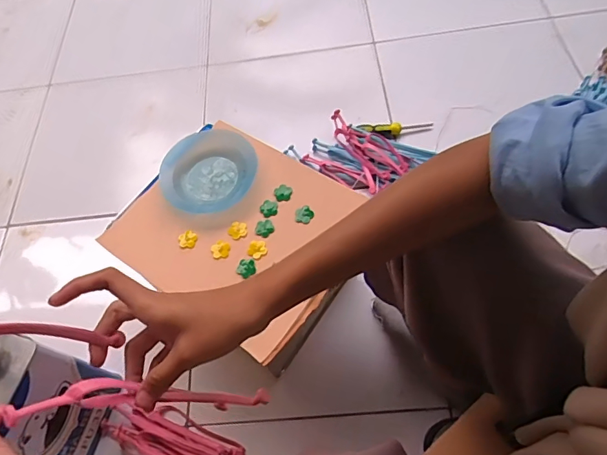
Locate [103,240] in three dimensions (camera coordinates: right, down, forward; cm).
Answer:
(-25.6, 1.6, 57.1)

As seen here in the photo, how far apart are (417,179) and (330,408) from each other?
0.466 meters

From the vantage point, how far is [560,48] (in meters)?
1.025

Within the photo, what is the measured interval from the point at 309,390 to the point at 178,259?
0.299 meters

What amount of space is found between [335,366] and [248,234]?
11.05 inches

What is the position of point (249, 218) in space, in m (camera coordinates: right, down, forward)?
(-0.068, -0.012, 0.567)

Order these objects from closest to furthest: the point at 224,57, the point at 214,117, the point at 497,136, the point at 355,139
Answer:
1. the point at 497,136
2. the point at 355,139
3. the point at 224,57
4. the point at 214,117

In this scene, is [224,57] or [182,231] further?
[224,57]

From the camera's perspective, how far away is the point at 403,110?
1.137 m

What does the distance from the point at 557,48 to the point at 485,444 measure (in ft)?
2.928

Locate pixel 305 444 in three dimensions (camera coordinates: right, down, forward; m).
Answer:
(0.002, 0.320, 0.672)

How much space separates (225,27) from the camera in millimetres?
1398

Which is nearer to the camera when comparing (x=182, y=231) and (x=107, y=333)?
(x=107, y=333)

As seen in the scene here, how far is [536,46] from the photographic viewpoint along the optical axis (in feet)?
3.350

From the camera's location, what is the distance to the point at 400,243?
1.130 feet

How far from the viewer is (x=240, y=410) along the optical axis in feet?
2.244

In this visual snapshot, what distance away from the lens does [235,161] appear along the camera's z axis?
60.2 centimetres

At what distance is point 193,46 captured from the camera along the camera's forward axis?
1420 mm

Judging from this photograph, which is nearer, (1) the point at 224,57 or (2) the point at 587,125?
(2) the point at 587,125

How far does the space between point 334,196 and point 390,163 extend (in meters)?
0.311

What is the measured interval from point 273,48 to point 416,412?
4.176 feet

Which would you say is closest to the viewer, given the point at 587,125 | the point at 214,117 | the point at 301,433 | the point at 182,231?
the point at 587,125

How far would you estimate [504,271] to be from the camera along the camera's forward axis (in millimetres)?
405
